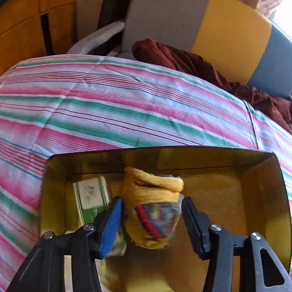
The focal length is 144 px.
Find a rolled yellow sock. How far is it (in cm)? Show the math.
Location: (153, 199)
Endpoints: (124, 204), (180, 216)
Size in the image = √((180 − 124)² + (216 − 204)²) = 57 px
True size ≈ 4.6 cm
Distance from the camera = focal length × true size ÷ size in the image = 144 × 4.6 ÷ 57 = 11.6 cm
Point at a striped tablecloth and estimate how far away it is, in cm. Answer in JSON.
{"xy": [108, 108], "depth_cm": 19.2}
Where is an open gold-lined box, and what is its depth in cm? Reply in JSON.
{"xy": [265, 166], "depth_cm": 16.1}
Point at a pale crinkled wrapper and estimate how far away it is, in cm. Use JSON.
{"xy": [117, 246], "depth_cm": 10.2}
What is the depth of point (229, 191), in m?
0.17
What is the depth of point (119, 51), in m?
0.61
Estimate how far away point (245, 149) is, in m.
0.14
